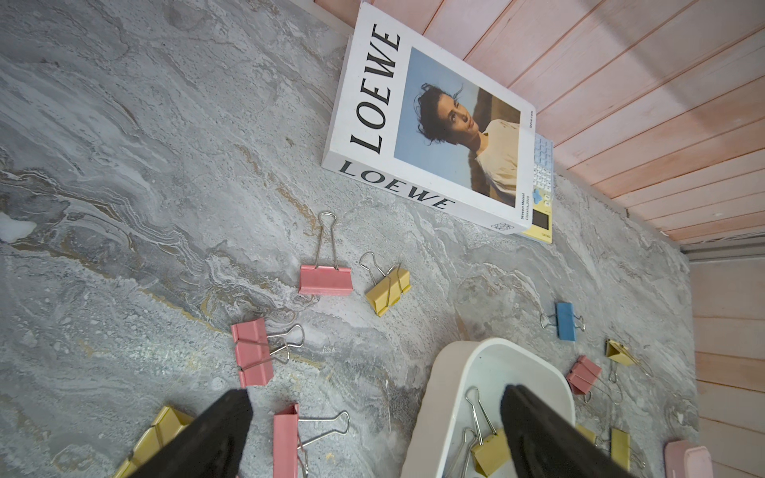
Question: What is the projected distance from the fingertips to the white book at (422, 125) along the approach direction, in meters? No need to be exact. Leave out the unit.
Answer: 0.26

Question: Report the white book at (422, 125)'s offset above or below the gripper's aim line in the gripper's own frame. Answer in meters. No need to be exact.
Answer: up by 0.06

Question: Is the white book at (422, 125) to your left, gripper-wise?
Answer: no

